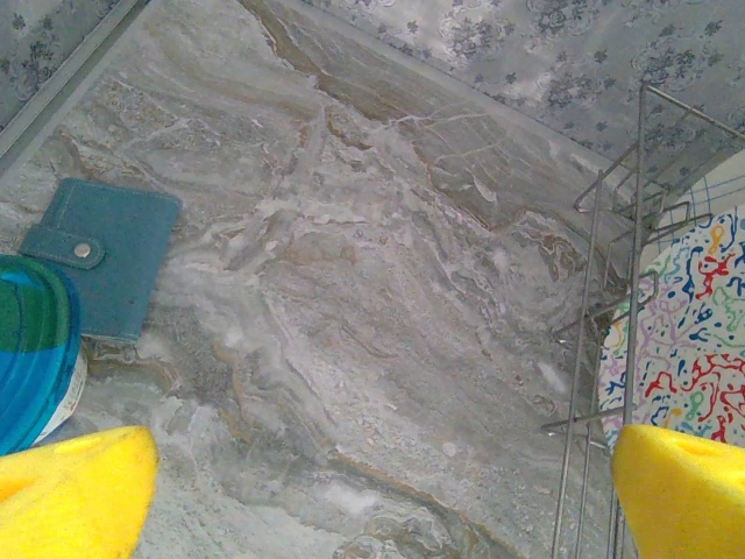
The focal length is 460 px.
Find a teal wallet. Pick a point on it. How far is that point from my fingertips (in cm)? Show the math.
Where the fingertips would meet: pixel (384, 452), depth ≈ 9.3 cm
Teal wallet: pixel (105, 233), depth ≈ 30.0 cm
Ahead = object depth − fingertip depth = 30.0 − 9.3 = 20.7 cm
Right of the fingertips ≈ -18.2 cm
Down from the fingertips ≈ -6.6 cm
Distance = √(ahead² + right² + down²) = √(20.7² + (-18.2)² + (-6.6)²) = 28.3 cm
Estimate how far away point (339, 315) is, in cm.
34.8
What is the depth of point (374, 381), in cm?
33.9
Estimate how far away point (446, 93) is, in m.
0.465
